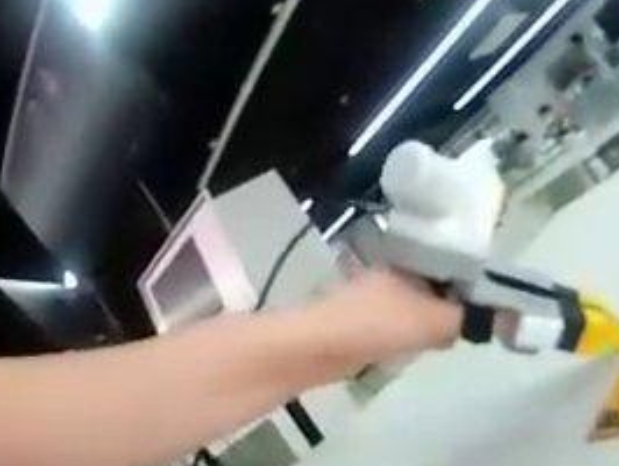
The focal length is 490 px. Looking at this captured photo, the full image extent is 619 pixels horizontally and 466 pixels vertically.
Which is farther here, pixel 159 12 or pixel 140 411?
pixel 159 12

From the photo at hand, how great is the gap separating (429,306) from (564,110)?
15.532ft

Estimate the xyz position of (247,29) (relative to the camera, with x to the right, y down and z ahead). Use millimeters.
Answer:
(-379, -1405, 3133)

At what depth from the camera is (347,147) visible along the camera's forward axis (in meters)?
5.495

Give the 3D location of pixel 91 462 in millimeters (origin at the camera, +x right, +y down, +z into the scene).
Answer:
(-128, 138, 249)

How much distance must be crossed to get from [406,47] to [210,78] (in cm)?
201.3

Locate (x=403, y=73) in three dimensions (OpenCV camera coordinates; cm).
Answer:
(98.8, -161.9, 473.5)

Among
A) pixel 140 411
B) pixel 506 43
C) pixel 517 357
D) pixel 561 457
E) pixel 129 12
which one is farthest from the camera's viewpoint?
pixel 506 43

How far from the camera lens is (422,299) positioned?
291 mm

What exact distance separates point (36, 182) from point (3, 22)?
1.605 m

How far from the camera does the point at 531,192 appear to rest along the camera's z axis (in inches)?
101.66

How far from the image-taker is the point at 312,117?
15.210 ft

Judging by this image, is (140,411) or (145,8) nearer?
(140,411)

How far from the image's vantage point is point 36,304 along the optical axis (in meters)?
1.387

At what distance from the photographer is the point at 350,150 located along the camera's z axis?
550.4 centimetres

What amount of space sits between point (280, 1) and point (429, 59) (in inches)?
84.52

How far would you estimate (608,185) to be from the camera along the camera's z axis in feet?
2.878

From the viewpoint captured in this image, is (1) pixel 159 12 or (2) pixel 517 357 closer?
(2) pixel 517 357

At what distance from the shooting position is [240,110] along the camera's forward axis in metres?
3.844

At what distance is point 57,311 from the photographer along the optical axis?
1.476 metres

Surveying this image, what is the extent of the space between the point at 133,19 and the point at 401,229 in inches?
108.37

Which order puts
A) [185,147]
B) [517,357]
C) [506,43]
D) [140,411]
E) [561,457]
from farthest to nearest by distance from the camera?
[506,43] > [185,147] > [517,357] > [140,411] > [561,457]

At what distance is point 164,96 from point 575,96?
4.532 metres
